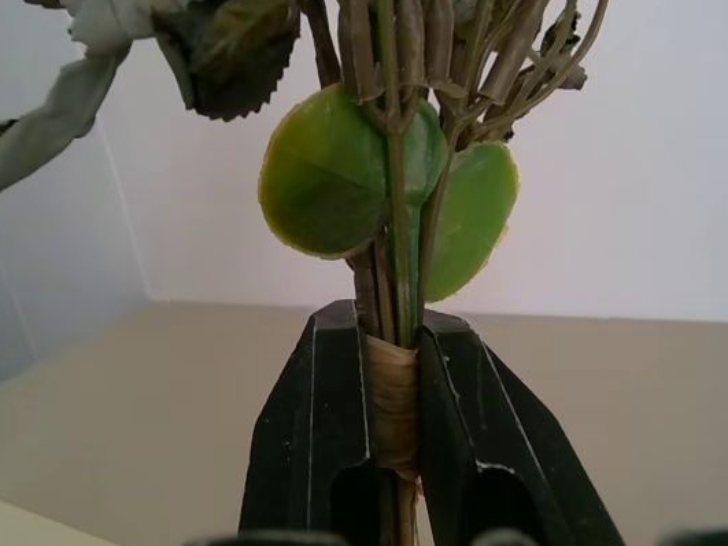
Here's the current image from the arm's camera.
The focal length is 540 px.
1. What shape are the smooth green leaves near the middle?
Rounded ovals
2. How far does the camera sit from the point at (178, 45)?
I'd estimate 81 millimeters.
3. Tell me how far into the scene the point at (318, 137) sits, measured from the camera.
Maybe 79 millimeters.
4. I'd like to know the distance between the stems located at (390, 414) and the point at (318, 137).
Looks like 43 millimeters.
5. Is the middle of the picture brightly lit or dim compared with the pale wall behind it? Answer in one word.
Dim
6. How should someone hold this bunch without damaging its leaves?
Gently, by the wrapped stems
